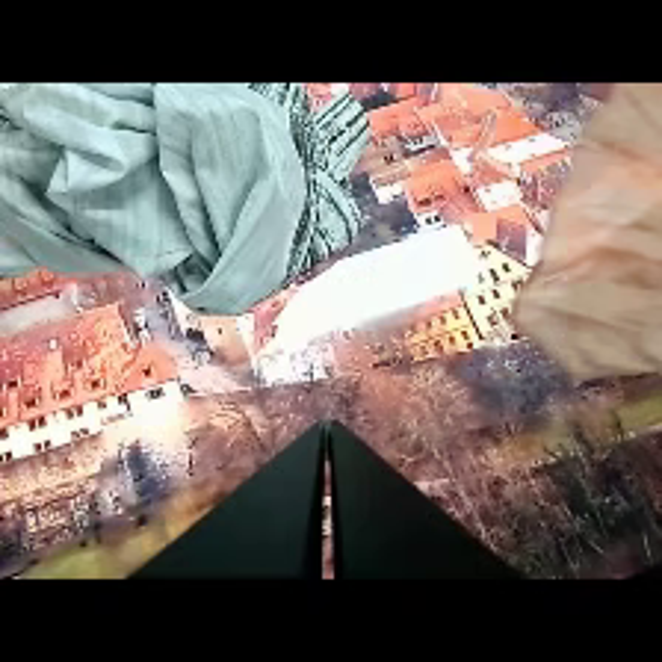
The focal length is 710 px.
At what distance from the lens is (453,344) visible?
0.49m

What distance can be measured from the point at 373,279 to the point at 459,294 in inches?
2.44

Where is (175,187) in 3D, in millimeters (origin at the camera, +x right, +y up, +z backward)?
(-87, 102, -467)

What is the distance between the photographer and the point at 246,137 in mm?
456

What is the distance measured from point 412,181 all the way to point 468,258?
0.268 ft

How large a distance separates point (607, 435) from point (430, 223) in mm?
199

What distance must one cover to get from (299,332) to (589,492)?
213 mm

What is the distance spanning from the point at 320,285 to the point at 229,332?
0.07 m

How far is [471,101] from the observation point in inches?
23.27

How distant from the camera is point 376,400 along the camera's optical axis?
0.47 metres

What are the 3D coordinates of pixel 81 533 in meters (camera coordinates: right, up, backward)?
(-0.137, -0.115, -0.428)

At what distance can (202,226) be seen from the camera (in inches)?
18.87

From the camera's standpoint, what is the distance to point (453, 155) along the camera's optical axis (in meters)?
0.57

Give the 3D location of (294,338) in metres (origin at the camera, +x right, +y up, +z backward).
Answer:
(-0.010, 0.003, -0.490)

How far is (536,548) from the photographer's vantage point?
427 mm

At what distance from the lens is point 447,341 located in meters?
0.49

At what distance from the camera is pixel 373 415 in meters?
0.46

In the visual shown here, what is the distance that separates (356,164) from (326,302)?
13.3 centimetres
